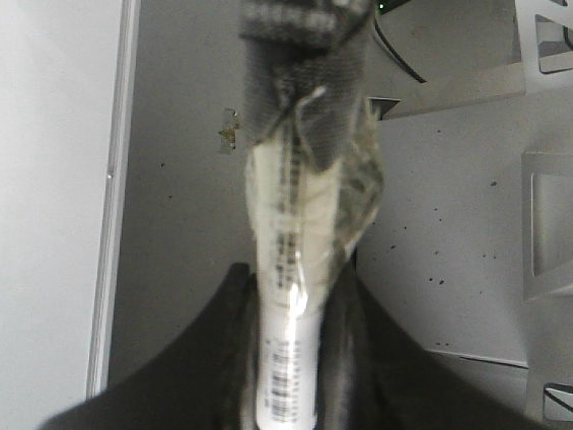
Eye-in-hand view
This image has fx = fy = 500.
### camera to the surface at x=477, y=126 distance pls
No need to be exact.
62 cm

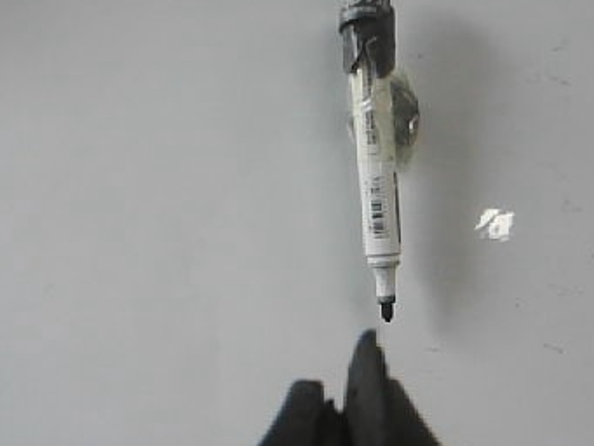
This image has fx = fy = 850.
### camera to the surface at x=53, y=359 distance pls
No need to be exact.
37 cm

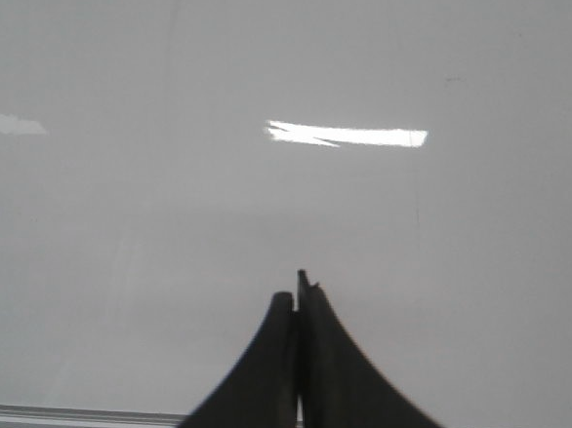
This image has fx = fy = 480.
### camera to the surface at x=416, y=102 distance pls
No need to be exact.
32 cm

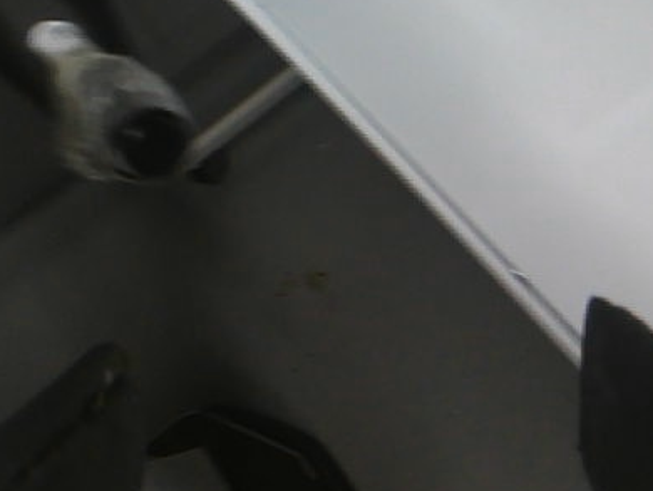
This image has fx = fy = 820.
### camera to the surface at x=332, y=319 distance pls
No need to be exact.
118 cm

